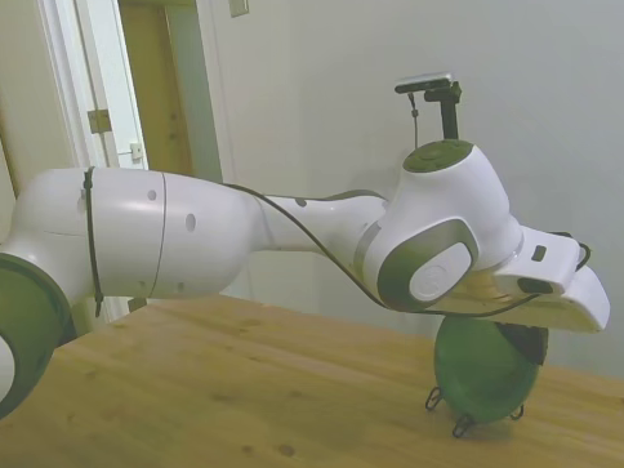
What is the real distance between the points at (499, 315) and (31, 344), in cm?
51.6
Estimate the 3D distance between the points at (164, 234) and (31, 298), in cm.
10.4
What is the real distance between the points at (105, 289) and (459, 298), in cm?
43.5
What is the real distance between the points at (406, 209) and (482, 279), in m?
0.127
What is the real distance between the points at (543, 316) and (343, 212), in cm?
25.0
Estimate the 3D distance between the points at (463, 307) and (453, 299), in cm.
1.6
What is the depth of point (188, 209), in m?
0.402
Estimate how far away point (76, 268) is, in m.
0.381
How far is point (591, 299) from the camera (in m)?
0.510
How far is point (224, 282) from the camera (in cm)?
44.0
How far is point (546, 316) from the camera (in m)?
0.560
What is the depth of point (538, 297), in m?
0.530
